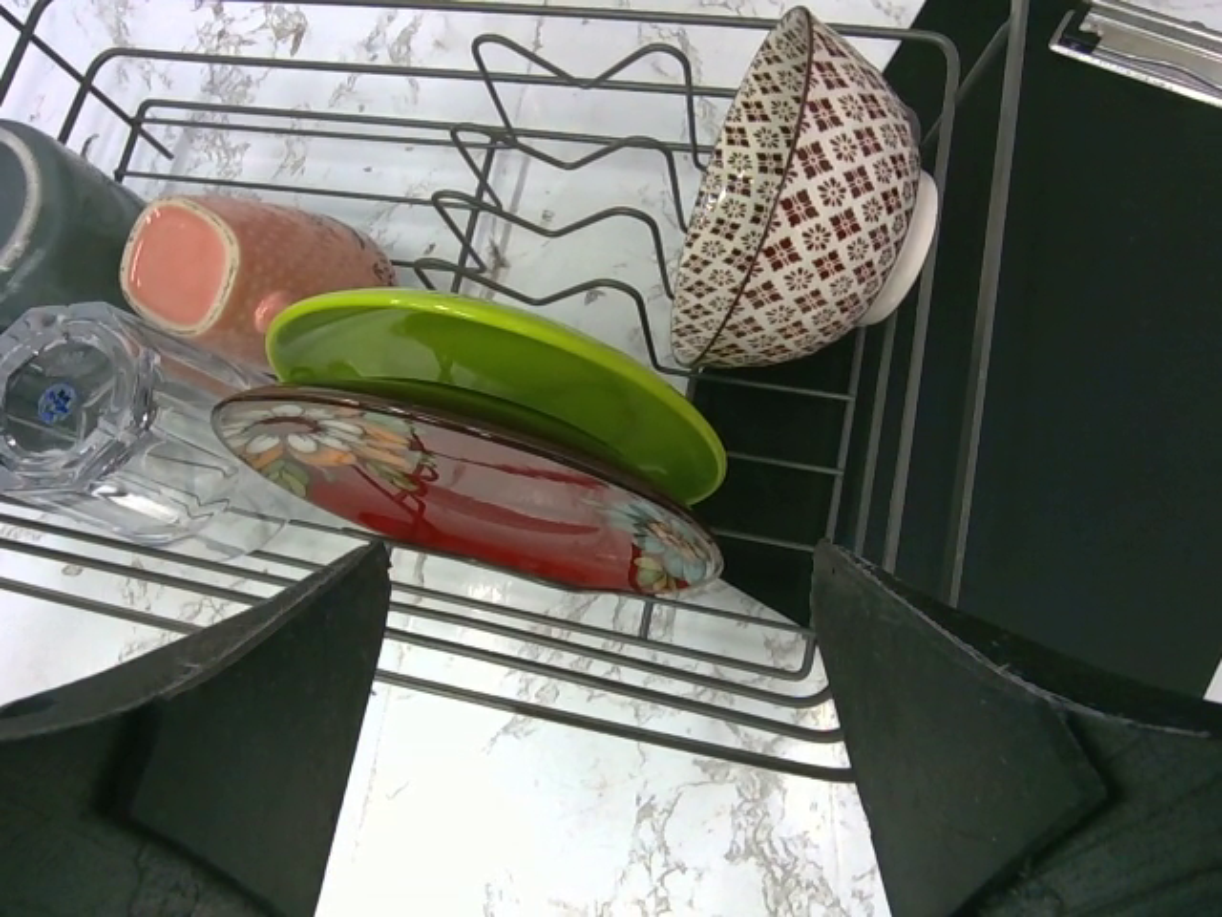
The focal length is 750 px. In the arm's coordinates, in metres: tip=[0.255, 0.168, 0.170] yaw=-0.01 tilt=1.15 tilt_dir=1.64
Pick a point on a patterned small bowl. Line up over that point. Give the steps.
Patterned small bowl: at (793, 191)
Going straight down, the gripper lands at: (670, 617)
Offset right in the picture ≈ 0.047 m
Offset up in the picture ≈ 0.101 m
Picture right, in the arm's axes = (cos(yaw), sin(yaw)) = (cos(-0.01), sin(-0.01)) = (1.000, -0.010)
Picture up, in the arm's axes = (-sin(yaw), cos(yaw)) = (0.010, 1.000)
Move = offset right × picture right + offset up × picture up = 0.047 × (1.000, -0.010) + 0.101 × (0.010, 1.000) = (0.048, 0.101) m
Goal = tip + move = (0.255, 0.168) + (0.048, 0.101) = (0.303, 0.269) m
Distance to move = √(0.048² + 0.101²) = 0.112 m
Lined up before the move (within 0.02 m)? 0.112 ≥ 0.02, so no
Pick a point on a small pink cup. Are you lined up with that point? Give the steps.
Small pink cup: at (230, 258)
Going straight down, the gripper lands at: (670, 617)
Offset right in the picture ≈ -0.129 m
Offset up in the picture ≈ 0.108 m
Picture right, in the arm's axes = (cos(yaw), sin(yaw)) = (cos(-0.01), sin(-0.01)) = (1.000, -0.010)
Picture up, in the arm's axes = (-sin(yaw), cos(yaw)) = (0.010, 1.000)
Move = offset right × picture right + offset up × picture up = -0.129 × (1.000, -0.010) + 0.108 × (0.010, 1.000) = (-0.128, 0.109) m
Goal = tip + move = (0.255, 0.168) + (-0.128, 0.109) = (0.127, 0.277) m
Distance to move = √((-0.128)² + 0.109²) = 0.168 m
Lined up (within 0.02 m)? 0.168 ≥ 0.02, so no
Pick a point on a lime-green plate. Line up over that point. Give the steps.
Lime-green plate: at (497, 363)
Going straight down, the gripper lands at: (670, 617)
Offset right in the picture ≈ -0.031 m
Offset up in the picture ≈ 0.054 m
Picture right, in the arm's axes = (cos(yaw), sin(yaw)) = (cos(-0.01), sin(-0.01)) = (1.000, -0.010)
Picture up, in the arm's axes = (-sin(yaw), cos(yaw)) = (0.010, 1.000)
Move = offset right × picture right + offset up × picture up = -0.031 × (1.000, -0.010) + 0.054 × (0.010, 1.000) = (-0.030, 0.054) m
Goal = tip + move = (0.255, 0.168) + (-0.030, 0.054) = (0.225, 0.222) m
Distance to move = √((-0.030)² + 0.054²) = 0.062 m
Lined up before the move (within 0.02 m)? 0.062 ≥ 0.02, so no
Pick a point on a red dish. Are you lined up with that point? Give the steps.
Red dish: at (440, 478)
Going straight down, the gripper lands at: (670, 617)
Offset right in the picture ≈ -0.067 m
Offset up in the picture ≈ 0.040 m
Picture right, in the arm's axes = (cos(yaw), sin(yaw)) = (cos(-0.01), sin(-0.01)) = (1.000, -0.010)
Picture up, in the arm's axes = (-sin(yaw), cos(yaw)) = (0.010, 1.000)
Move = offset right × picture right + offset up × picture up = -0.067 × (1.000, -0.010) + 0.040 × (0.010, 1.000) = (-0.067, 0.041) m
Goal = tip + move = (0.255, 0.168) + (-0.067, 0.041) = (0.188, 0.209) m
Distance to move = √((-0.067)² + 0.041²) = 0.079 m
Lined up (within 0.02 m)? 0.079 ≥ 0.02, so no
